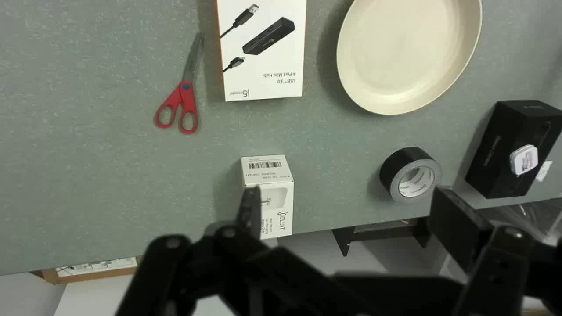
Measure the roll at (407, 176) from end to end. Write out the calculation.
True size ≈ 11.0 cm
Edge pixels: (387, 190), (432, 159)
Apparent size = sqrt((432 - 387)^2 + (190 - 159)^2) = 55 px
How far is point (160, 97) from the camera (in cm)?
53.6
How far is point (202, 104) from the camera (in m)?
0.557
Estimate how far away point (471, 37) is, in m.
0.554
